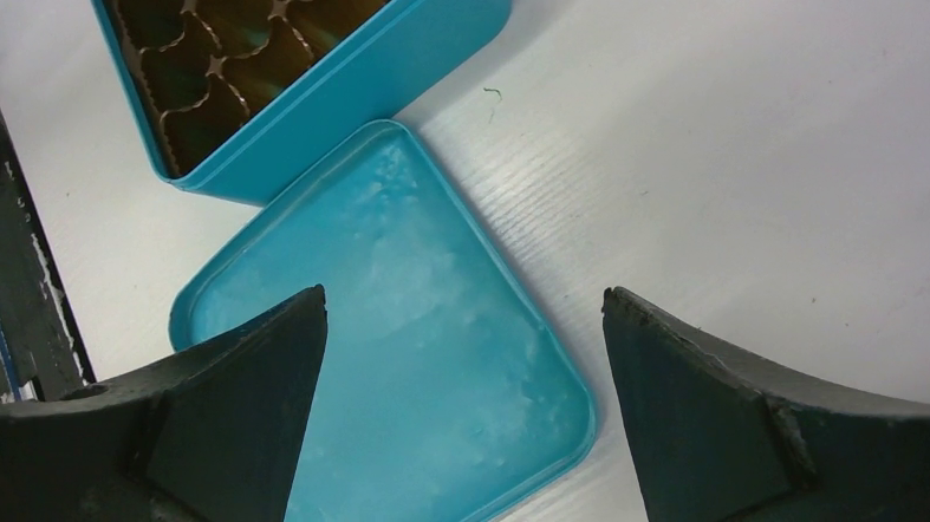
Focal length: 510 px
Q1. Moving the brown insert located at (228, 20) horizontally to reach the teal square lid located at (450, 424): right or left?
A1. Right.

Q2. Image-space vertical direction of the teal square lid located at (450, 424) relative to the brown insert located at (228, 20): up or down?
A2. Down.

